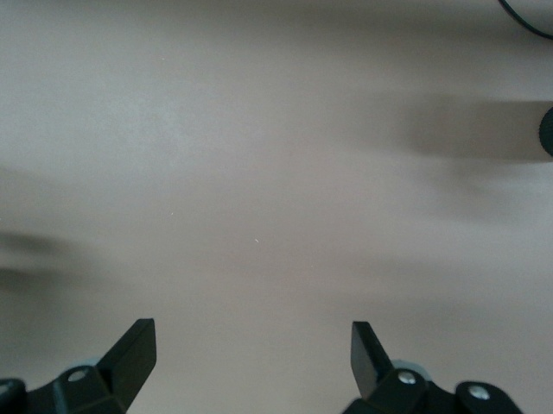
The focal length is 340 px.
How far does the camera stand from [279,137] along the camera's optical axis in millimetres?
545

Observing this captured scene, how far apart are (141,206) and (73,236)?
134mm

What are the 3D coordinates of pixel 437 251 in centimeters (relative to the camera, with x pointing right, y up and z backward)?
(26.3, -7.1, -55.0)

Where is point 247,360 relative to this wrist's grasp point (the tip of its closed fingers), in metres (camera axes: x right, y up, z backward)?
(-0.043, -0.206, -0.415)

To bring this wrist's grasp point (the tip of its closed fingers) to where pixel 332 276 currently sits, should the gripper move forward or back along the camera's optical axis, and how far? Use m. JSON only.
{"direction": "forward", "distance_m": 0.396}

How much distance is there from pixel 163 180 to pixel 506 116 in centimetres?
56.6

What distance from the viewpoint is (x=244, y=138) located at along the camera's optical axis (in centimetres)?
54.7

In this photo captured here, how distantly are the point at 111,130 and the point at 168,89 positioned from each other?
12.0 cm

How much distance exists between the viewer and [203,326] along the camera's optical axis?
1.892 feet

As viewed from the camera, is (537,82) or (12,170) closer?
(537,82)

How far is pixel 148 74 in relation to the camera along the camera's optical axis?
544 millimetres

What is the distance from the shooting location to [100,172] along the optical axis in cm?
56.1

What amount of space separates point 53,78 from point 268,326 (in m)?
0.55

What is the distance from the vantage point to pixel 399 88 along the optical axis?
531mm

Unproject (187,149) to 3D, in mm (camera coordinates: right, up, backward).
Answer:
(-151, 97, -552)

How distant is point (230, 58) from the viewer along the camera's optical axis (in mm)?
537

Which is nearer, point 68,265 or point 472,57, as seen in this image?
point 472,57

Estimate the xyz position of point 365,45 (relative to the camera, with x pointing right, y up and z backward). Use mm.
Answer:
(137, 259, -527)

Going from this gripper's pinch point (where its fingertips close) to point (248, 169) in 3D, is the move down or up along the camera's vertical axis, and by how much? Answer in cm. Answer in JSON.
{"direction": "up", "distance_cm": 12.4}

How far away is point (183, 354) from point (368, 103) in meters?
0.53

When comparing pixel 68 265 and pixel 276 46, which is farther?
pixel 68 265

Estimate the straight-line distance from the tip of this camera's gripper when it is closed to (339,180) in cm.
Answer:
41.2

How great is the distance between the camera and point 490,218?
1.779ft

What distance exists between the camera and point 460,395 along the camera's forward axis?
0.315ft

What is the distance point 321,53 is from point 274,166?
19.4 cm
